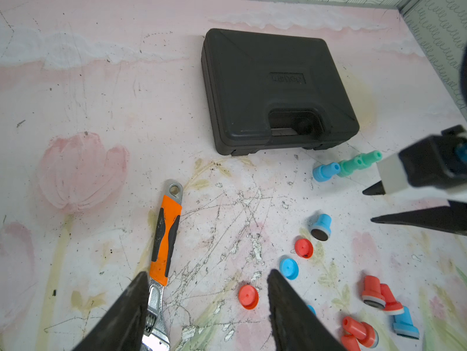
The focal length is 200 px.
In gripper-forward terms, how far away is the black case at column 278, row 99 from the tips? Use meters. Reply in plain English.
The approach-axis offset between the TCP and the black case at column 278, row 99 is 0.242 m.
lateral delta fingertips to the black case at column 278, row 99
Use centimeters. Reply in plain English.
The sideways correction needed to align the end effector with the black case at column 278, row 99 is 10.2 cm to the right.
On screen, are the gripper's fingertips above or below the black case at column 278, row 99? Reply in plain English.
In the image, the gripper's fingertips are below the black case at column 278, row 99.
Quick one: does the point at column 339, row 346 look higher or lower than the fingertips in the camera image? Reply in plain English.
The point at column 339, row 346 is lower in the camera image.
